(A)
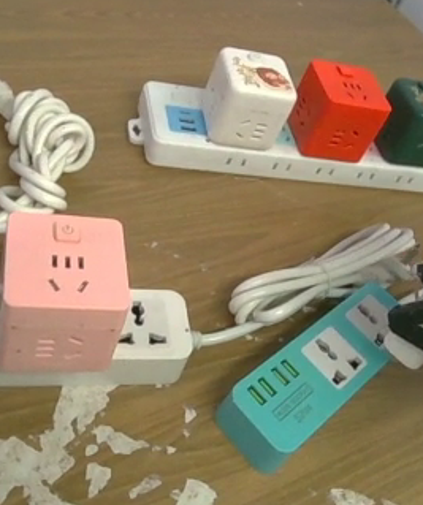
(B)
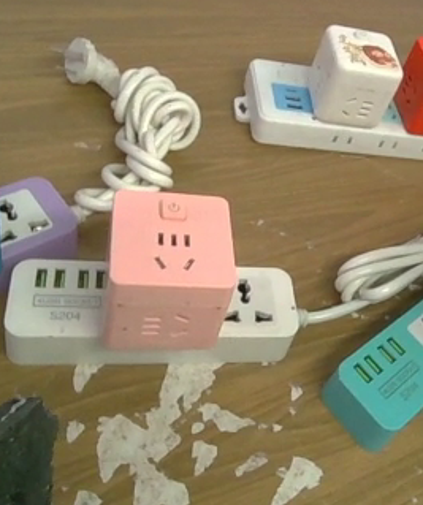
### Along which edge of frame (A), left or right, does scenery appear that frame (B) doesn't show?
right

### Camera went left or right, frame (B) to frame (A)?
right

